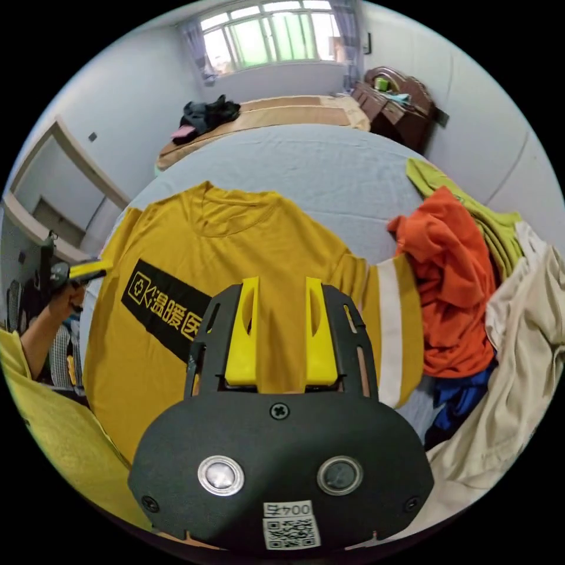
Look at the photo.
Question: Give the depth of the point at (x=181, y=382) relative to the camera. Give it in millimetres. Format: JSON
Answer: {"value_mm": 243}

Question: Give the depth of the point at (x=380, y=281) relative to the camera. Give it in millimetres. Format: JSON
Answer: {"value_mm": 241}

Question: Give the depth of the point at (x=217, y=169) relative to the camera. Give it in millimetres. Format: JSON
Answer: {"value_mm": 425}

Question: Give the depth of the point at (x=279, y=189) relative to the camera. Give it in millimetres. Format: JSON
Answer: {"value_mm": 352}

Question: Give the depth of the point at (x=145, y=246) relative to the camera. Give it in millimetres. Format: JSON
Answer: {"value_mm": 364}

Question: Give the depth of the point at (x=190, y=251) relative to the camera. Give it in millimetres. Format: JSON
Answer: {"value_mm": 325}

